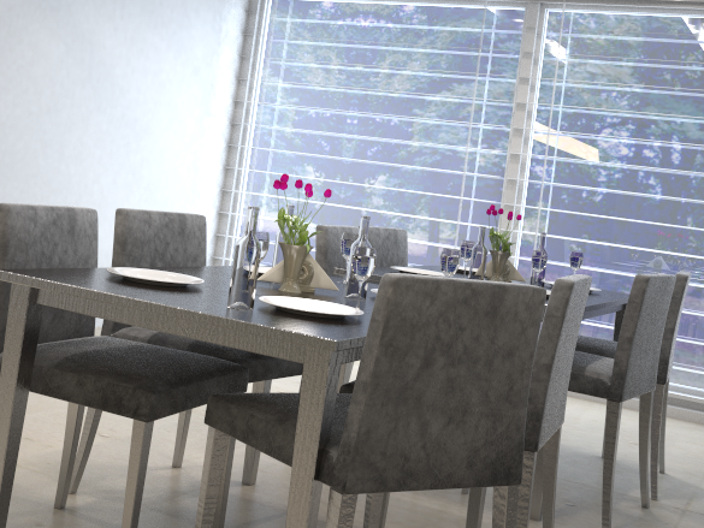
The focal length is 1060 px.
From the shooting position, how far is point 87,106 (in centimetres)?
526

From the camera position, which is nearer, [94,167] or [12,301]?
[12,301]

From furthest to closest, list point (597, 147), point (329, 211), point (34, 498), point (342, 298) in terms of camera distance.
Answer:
point (329, 211), point (597, 147), point (34, 498), point (342, 298)

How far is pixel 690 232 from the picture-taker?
557 cm

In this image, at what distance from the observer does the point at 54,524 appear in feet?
8.62

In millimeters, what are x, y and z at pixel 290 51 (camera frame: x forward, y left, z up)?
(6490, 378, 1316)

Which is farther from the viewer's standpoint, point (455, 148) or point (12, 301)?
point (455, 148)

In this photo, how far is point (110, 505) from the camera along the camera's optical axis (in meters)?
2.83

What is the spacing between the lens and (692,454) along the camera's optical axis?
4.64 m

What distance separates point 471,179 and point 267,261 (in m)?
1.38

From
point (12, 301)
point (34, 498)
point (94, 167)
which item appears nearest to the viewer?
point (12, 301)

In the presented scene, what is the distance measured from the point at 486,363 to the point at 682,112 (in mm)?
3980

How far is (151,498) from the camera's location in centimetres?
294

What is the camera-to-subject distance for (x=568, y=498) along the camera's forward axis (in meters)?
3.62

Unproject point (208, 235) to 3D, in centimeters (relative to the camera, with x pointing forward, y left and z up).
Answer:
(652, 88, 18)

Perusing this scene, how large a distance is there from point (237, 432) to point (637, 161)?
4037 millimetres

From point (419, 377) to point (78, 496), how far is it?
1.33 m

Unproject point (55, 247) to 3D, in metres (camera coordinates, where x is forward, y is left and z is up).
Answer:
(2.47, 0.69, 0.04)

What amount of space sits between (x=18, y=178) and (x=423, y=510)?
8.74ft

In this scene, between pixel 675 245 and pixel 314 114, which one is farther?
pixel 314 114

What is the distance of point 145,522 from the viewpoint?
275 cm

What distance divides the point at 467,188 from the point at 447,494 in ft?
9.40

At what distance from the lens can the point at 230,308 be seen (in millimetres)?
2073
